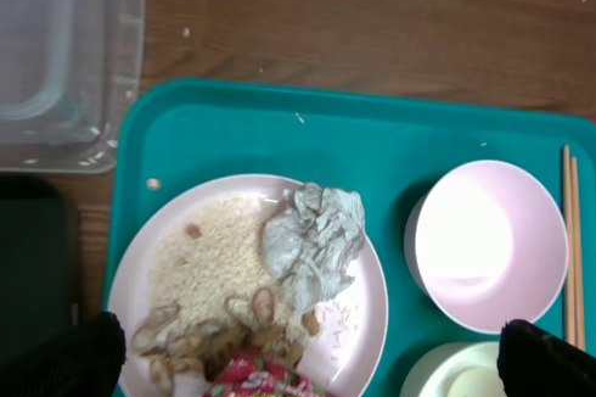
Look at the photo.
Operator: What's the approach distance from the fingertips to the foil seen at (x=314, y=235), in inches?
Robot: 5.3 inches along the approach axis.
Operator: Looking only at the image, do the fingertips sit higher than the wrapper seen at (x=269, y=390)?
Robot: Yes.
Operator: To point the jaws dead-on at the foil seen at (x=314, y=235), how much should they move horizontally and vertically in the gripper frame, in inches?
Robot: Shift 0.1 inches right and 2.2 inches down.
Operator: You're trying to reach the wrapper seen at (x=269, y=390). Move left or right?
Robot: Left, I think.
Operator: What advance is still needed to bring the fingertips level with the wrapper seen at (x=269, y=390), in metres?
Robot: Roughly 0.090 metres ahead of the tips.
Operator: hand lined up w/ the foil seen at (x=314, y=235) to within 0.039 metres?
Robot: no
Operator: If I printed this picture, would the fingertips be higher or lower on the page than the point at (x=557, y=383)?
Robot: In the picture, the fingertips appear higher than the point at (x=557, y=383).
